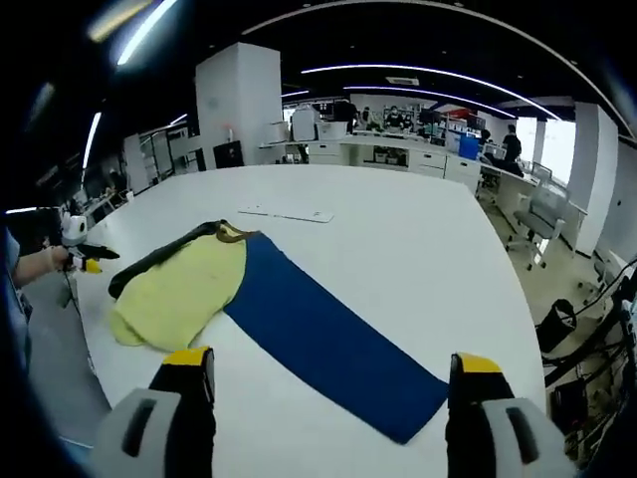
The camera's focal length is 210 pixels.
Distance from camera: which is greater, the spot at (287, 156) or the spot at (409, 182)?
Answer: spot at (287, 156)
What depth does the camera see the spot at (264, 109) at (centimeters)? Digits only.
Answer: 251
The spot at (315, 207) or the spot at (247, 84): which one is nearer the camera?
Answer: spot at (315, 207)
How far away does the spot at (359, 93) sit from the point where this was shot (centimeters)? Digits only.
Answer: 481
I'd like the distance from the camera to the spot at (360, 85). Report lengths in centimeters. Digits only.
Answer: 457
